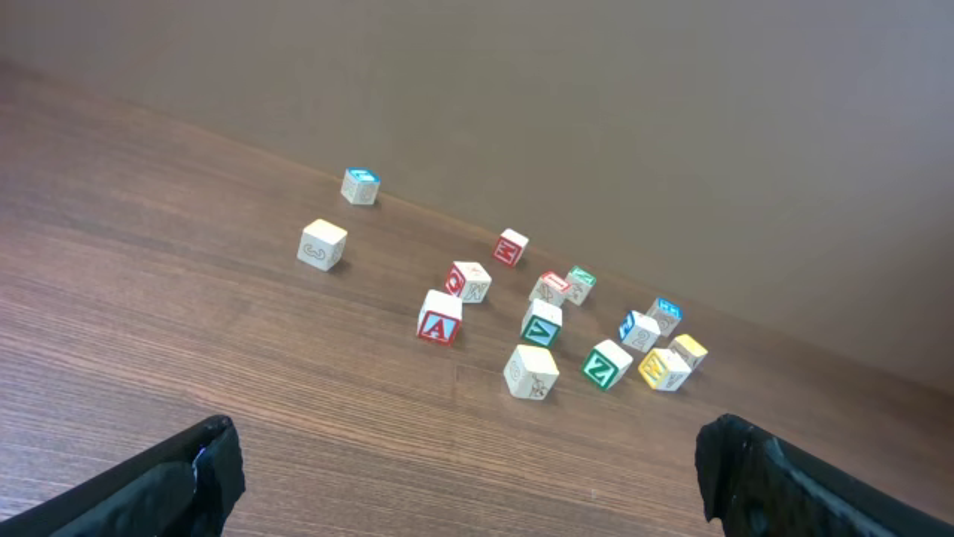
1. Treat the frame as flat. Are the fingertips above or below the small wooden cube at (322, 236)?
below
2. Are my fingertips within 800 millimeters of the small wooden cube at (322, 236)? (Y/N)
Y
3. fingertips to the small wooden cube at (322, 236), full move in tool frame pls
left by 131 millimeters, down by 82 millimeters, forward by 307 millimeters
